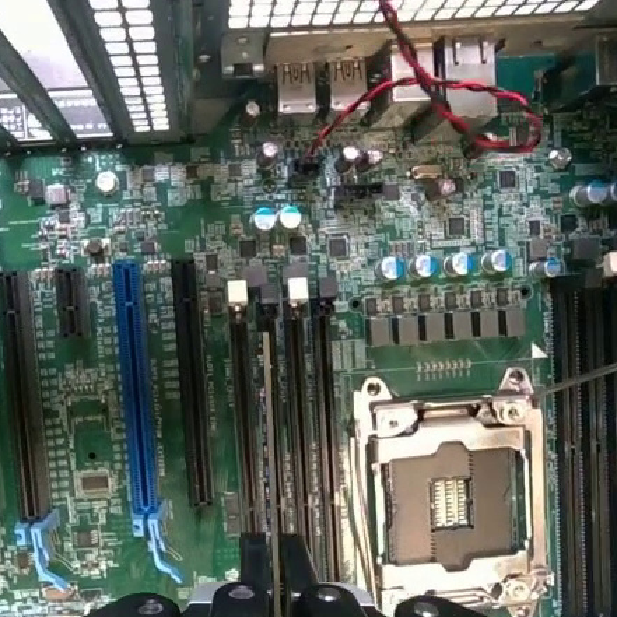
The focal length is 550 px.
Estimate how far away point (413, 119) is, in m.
0.20
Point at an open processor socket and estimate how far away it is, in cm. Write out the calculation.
Pixel: (461, 490)
Endpoints: (370, 503), (544, 493)
Apparent size = √((544 − 370)² + (503 − 493)²) = 174 px
True size ≈ 7.0 cm
Depth = focal length × true size ÷ apparent size = 550 × 7.0 ÷ 174 = 22.1 cm
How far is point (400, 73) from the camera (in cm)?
17.6
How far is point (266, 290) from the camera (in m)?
0.19
